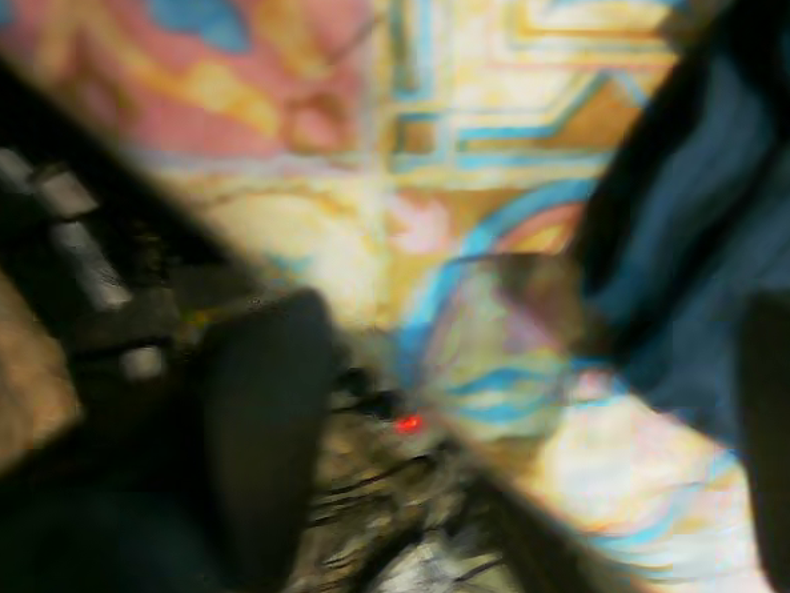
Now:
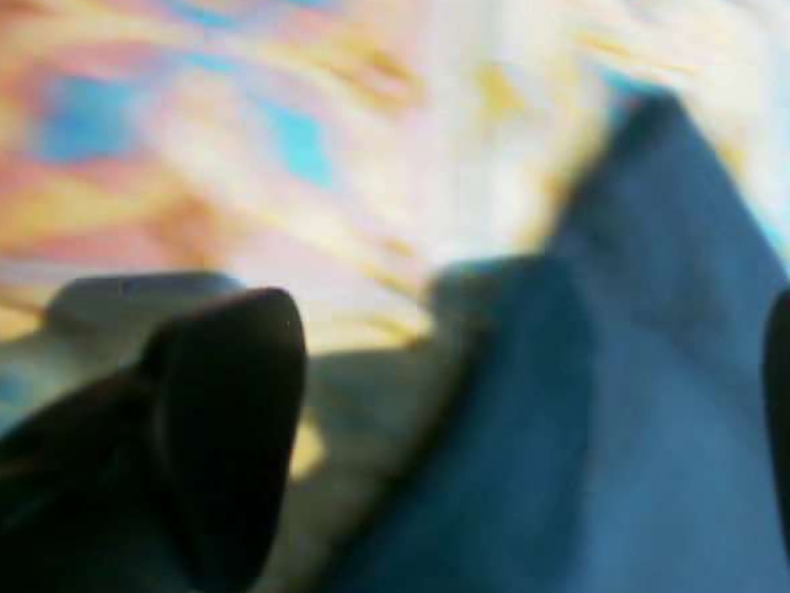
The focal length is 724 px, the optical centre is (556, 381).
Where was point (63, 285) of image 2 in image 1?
out of view
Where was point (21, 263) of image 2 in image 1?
out of view
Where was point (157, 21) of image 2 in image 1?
out of view
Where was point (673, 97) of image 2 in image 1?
out of view
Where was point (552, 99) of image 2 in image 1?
out of view
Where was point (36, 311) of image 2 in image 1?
out of view
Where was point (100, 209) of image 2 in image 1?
out of view
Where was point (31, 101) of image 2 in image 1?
out of view
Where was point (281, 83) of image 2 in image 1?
out of view
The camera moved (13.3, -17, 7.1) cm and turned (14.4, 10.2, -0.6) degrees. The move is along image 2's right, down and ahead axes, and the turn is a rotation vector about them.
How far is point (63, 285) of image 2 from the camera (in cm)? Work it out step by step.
Match in image 1: out of view, so can't triangulate
Depth by eye: about 11.6 cm
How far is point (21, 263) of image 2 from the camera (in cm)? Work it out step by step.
Match in image 1: out of view, so can't triangulate
Depth by eye: about 11.4 cm
